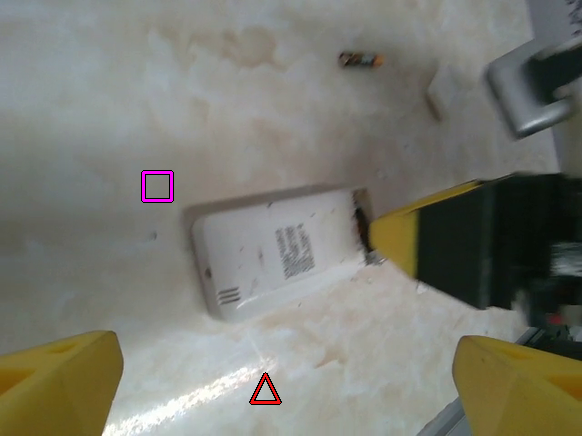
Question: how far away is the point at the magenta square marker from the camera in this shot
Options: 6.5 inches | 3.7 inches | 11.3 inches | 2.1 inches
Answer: 6.5 inches

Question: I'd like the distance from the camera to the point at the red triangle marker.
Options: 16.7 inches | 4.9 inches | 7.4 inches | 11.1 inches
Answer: 7.4 inches

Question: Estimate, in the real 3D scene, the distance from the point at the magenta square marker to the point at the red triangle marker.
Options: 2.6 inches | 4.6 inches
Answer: 4.6 inches

